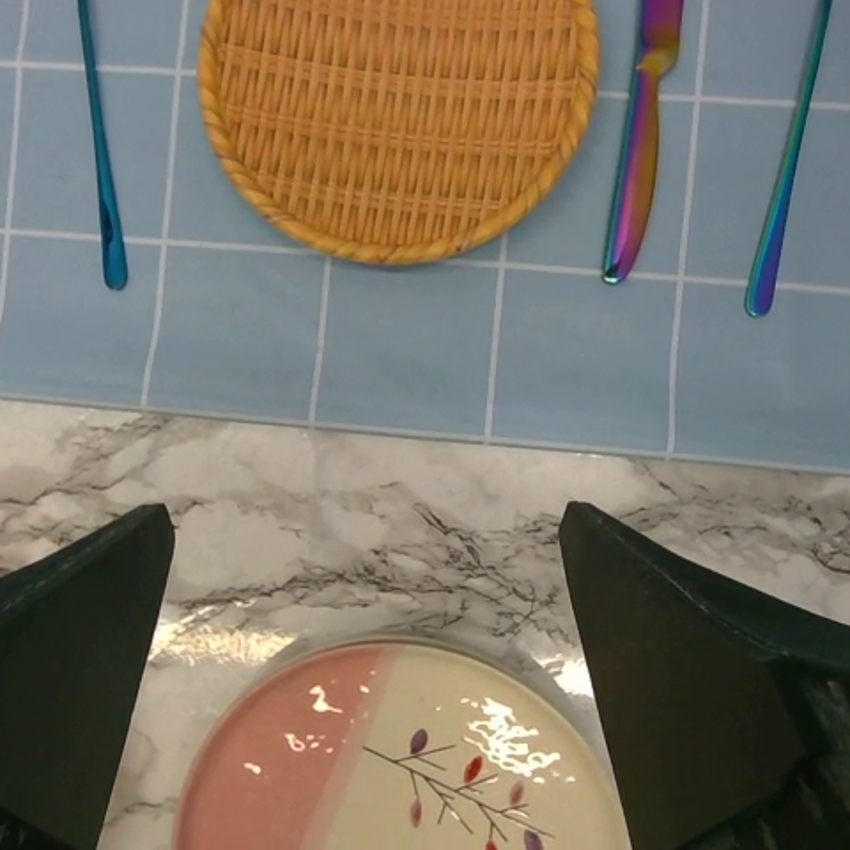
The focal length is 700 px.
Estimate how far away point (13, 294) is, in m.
0.345
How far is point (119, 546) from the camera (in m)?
0.123
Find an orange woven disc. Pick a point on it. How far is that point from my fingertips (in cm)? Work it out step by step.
Where the fingertips would meet: at (362, 521), depth ~ 14.9 cm
Orange woven disc: at (399, 115), depth ~ 32.0 cm
Forward = object depth - fingertip depth = 32.0 - 14.9 = 17.1 cm
Right of the fingertips ~ 1.0 cm
Down from the fingertips ~ -16.4 cm
Total distance = sqrt(forward**2 + right**2 + down**2) = sqrt(17.1**2 + 1.0**2 + (-16.4)**2) = 23.7 cm
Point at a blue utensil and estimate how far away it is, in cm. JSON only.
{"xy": [94, 142], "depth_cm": 33.9}
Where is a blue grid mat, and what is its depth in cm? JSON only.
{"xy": [404, 337], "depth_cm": 32.9}
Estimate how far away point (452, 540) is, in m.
0.331
